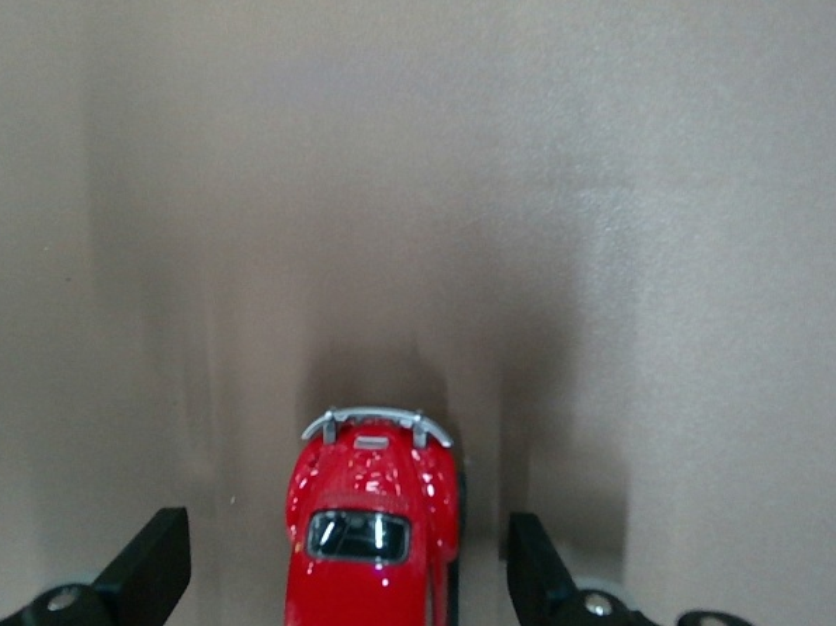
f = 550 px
Q1. whats the distance gripper tips -> the toy at pixel 373,497
A1. 51mm

